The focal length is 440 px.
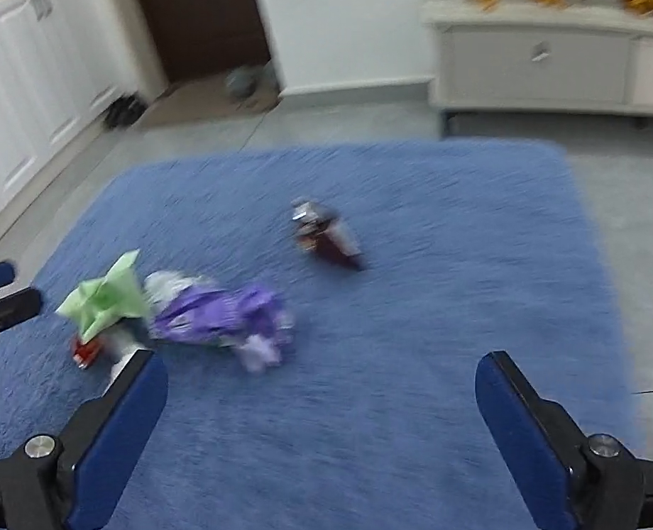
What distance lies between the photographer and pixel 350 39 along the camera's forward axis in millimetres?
1402

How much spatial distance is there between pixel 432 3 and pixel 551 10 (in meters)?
0.375

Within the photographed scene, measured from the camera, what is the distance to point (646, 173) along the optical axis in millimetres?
1025

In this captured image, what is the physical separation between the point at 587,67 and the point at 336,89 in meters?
0.919

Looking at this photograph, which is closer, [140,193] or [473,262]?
[473,262]

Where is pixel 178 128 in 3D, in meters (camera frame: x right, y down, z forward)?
(-0.672, -0.615, 1.831)

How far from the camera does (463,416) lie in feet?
0.795

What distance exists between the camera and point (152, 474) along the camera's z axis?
0.827 feet

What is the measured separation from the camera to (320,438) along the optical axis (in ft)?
0.831

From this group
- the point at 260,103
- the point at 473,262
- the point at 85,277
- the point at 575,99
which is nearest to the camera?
the point at 473,262

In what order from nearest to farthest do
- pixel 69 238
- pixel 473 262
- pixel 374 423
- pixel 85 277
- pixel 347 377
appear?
pixel 374 423 → pixel 347 377 → pixel 473 262 → pixel 85 277 → pixel 69 238

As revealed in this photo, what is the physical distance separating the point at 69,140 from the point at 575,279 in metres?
2.227

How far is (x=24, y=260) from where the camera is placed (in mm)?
1367

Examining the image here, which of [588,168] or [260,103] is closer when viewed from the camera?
[588,168]

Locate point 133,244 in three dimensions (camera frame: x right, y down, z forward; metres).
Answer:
(-0.208, -0.020, 0.440)

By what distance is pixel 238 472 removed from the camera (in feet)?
0.807

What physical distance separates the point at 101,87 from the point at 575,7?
2227 millimetres

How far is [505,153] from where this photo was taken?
0.412 meters

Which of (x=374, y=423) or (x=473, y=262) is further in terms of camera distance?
(x=473, y=262)

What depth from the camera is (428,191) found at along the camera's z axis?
395 millimetres

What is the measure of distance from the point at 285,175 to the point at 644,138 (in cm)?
135.1

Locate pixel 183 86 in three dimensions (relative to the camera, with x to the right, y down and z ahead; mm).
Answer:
(-823, -1018, 2261)

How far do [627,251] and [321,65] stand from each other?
47.90 inches
